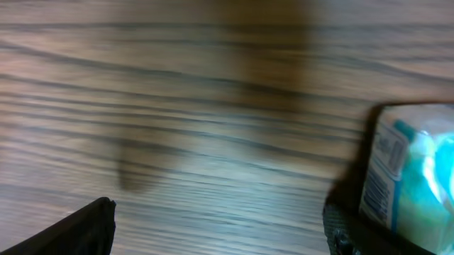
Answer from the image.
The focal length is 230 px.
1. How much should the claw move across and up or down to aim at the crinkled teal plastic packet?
53 mm to the right, then 25 mm up
